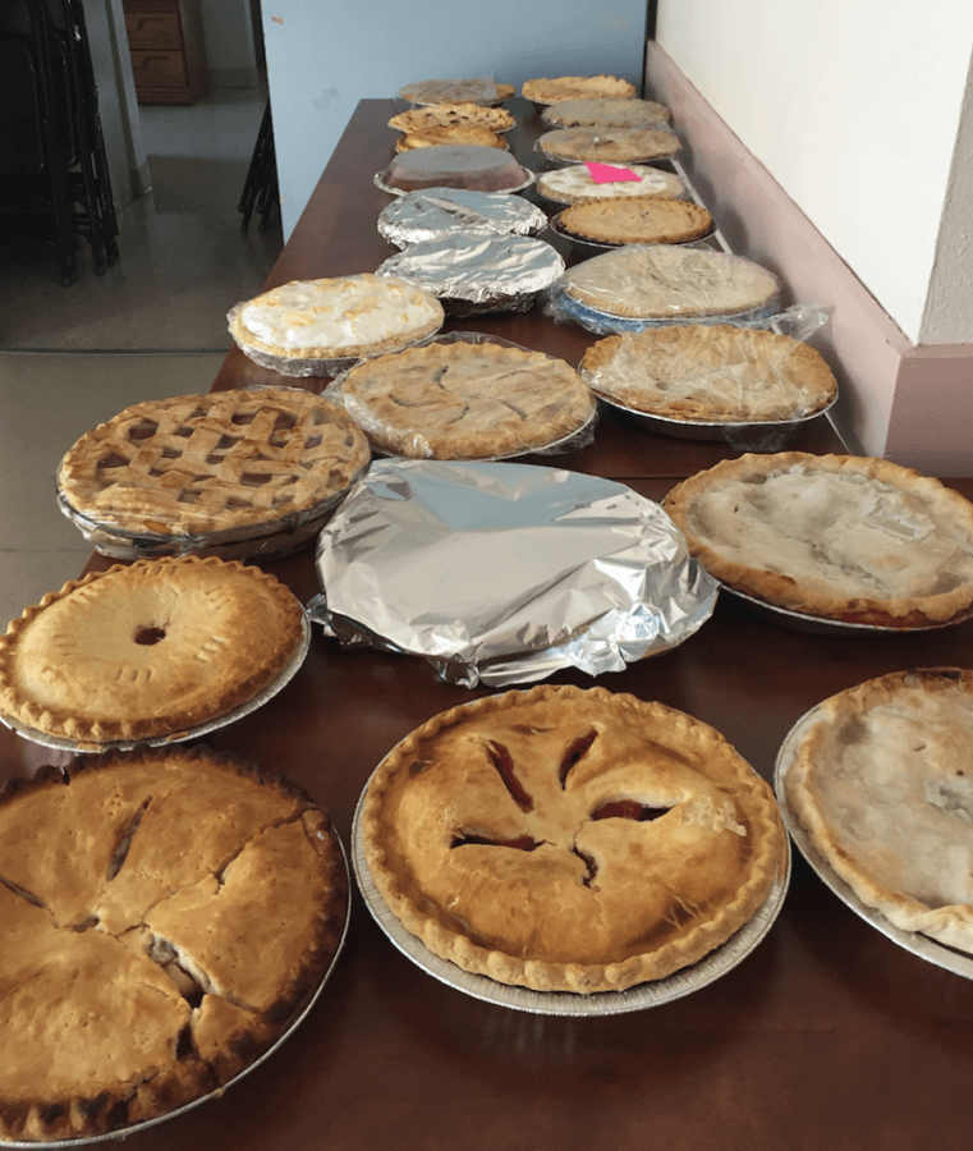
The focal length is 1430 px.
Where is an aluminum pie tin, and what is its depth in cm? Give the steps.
Pixel: (567, 1000)
Edge pixels: (386, 935), (731, 970)
Size in the image = √((731 - 386)² + (970 - 935)²) = 347 px
Physical size ≈ 18.5 cm
Depth = focal length · physical size / size in the image = 1430 · 18.5 / 347 = 76.2 cm
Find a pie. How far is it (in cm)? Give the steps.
Pixel: (569, 838)
Edge pixels: (362, 826), (784, 849)
Size in the image = √((784 - 362)² + (849 - 826)²) = 423 px
Physical size ≈ 24.8 cm
Depth = focal length · physical size / size in the image = 1430 · 24.8 / 423 = 83.8 cm
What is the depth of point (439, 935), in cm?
77.5
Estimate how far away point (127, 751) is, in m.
0.89
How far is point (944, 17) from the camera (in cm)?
111.1
